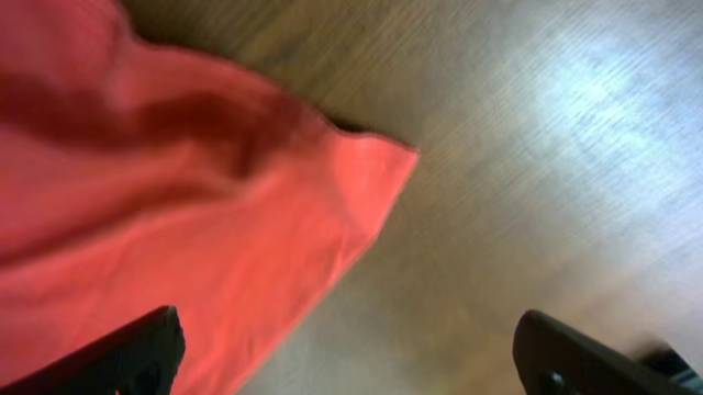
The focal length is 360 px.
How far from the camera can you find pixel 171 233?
0.195 m

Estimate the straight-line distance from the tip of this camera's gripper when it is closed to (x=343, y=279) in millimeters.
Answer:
122

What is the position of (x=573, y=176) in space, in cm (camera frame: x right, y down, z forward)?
(11.9, -1.1, 18.6)

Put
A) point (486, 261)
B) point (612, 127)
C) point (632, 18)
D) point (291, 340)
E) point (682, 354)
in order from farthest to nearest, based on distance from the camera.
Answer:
point (682, 354) → point (291, 340) → point (486, 261) → point (612, 127) → point (632, 18)

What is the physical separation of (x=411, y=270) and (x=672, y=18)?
169 mm

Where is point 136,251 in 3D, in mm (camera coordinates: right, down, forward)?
(-120, 31, 200)

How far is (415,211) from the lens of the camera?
7.62 inches

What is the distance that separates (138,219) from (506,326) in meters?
0.237

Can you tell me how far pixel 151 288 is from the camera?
21.4cm

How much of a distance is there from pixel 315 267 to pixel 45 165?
14.7 centimetres

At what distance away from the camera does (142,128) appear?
16.6cm

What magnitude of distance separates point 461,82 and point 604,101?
7.1 cm

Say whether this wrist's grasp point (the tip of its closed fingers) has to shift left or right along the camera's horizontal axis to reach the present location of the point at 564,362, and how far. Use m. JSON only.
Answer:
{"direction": "right", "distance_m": 0.046}

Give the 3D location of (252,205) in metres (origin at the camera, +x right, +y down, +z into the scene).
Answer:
(-0.051, 0.005, 0.188)

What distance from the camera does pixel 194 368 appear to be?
25.0 centimetres

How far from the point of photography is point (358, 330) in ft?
0.778

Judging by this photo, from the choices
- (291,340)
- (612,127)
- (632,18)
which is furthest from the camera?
(291,340)

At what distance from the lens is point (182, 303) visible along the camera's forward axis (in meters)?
0.220

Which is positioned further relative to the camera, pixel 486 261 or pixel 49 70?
pixel 486 261

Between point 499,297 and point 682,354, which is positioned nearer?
point 499,297

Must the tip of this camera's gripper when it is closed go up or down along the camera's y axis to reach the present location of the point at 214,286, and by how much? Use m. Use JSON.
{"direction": "down", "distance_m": 0.020}

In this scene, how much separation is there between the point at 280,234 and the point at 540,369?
5.61 inches

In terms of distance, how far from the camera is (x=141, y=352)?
0.076 m

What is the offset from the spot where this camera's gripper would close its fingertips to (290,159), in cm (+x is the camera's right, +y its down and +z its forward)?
(-2.8, -5.3, 8.2)

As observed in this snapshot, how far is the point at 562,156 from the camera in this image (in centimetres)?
18.1

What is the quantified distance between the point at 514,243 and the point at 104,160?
22.3 centimetres

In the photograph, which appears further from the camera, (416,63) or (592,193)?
(592,193)
